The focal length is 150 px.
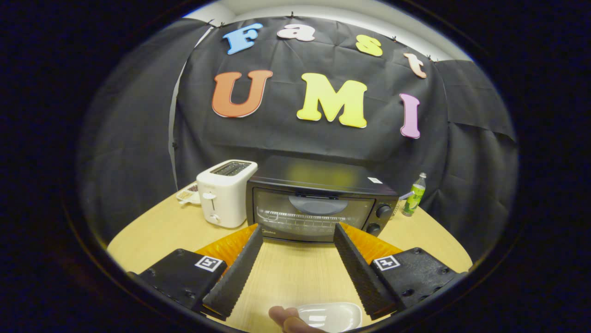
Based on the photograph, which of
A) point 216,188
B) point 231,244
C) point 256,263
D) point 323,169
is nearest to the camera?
point 231,244

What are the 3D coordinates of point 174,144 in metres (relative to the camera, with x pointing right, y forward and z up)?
(-0.745, 0.665, 0.189)

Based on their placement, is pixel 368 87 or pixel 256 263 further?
pixel 368 87

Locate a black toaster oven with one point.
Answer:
(318, 201)

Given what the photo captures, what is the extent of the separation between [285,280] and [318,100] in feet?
2.628

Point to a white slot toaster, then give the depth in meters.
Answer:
(225, 193), 0.305 meters

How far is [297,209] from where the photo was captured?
0.867ft

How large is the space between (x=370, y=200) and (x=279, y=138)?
1.783ft

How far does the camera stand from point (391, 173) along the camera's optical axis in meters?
0.733

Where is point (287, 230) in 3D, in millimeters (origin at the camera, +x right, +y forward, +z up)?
(-24, 286, -133)

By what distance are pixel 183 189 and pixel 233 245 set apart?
52.4 centimetres

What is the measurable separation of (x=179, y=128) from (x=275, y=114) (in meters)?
0.602

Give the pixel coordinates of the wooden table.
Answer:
(157, 236)

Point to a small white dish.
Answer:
(330, 316)

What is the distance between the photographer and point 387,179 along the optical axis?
74.1 cm

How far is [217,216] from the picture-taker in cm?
32.7

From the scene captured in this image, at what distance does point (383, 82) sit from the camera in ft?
2.132

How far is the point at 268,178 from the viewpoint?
27.4 cm

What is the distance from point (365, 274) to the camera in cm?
6.4

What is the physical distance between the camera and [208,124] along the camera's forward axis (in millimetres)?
662

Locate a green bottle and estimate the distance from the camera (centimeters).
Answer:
[416,198], 44.2 centimeters

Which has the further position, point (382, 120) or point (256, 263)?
point (382, 120)
